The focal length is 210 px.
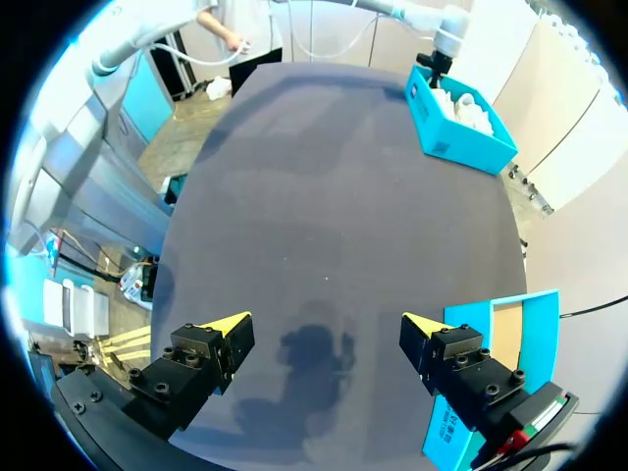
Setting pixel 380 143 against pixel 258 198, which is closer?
pixel 258 198

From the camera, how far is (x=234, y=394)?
0.292 metres

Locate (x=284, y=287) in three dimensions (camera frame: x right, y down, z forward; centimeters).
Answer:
(-8.1, 8.4, 37.2)

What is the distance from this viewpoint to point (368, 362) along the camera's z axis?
1.082 ft

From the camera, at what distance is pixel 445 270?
0.392m

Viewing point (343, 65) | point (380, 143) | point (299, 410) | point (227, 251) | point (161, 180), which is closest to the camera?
point (299, 410)

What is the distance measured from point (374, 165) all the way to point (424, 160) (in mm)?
155

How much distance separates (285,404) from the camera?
0.966ft

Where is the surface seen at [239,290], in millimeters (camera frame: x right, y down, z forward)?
(-168, 95, 365)

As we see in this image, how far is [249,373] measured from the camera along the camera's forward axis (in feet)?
1.026

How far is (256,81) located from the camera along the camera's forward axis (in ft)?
2.029

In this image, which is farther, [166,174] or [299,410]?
[166,174]

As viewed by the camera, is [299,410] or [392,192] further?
[392,192]

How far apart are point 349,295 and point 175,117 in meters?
2.823

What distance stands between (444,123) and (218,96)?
8.236 ft

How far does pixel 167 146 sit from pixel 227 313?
2173 millimetres

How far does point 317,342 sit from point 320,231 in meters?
0.215

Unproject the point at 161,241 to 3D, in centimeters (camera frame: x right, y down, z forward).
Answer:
(-70.3, 0.2, 66.8)

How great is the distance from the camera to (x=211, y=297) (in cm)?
35.6

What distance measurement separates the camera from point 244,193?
1.428ft

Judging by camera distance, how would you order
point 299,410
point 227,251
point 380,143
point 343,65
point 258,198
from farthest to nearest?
point 343,65 → point 380,143 → point 258,198 → point 227,251 → point 299,410

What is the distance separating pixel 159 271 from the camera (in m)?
0.364

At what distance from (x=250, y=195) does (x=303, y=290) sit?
24.0 cm
